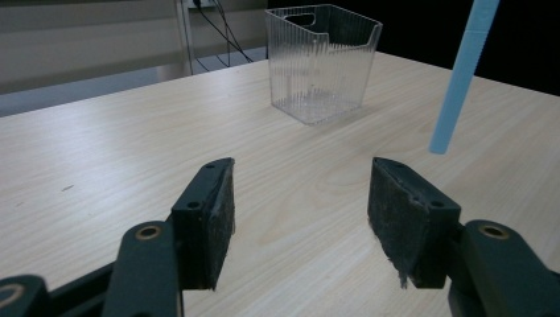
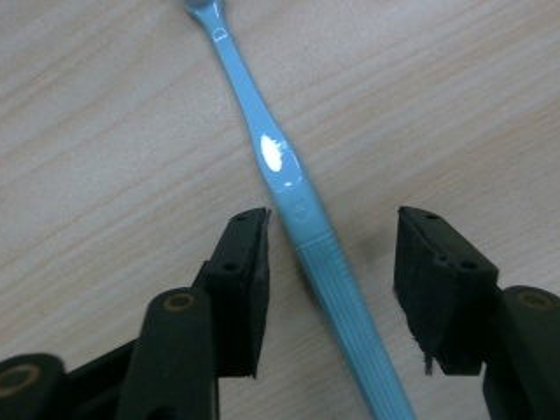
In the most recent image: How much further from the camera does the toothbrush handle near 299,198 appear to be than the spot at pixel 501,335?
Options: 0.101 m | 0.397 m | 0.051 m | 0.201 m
0.051 m

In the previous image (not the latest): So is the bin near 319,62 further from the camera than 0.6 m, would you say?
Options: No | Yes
No

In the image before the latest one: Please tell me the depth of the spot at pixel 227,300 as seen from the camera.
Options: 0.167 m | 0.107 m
0.167 m

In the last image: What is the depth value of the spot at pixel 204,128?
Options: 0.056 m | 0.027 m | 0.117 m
0.117 m

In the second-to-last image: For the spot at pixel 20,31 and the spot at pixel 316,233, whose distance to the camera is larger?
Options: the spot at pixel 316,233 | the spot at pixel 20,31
the spot at pixel 20,31

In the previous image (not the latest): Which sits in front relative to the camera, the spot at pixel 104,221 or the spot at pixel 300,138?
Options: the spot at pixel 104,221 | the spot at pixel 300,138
the spot at pixel 104,221

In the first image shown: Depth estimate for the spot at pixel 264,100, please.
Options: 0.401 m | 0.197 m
0.401 m

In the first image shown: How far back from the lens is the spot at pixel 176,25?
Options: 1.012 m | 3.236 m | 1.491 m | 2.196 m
1.491 m

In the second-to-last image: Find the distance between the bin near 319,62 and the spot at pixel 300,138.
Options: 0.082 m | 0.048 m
0.082 m

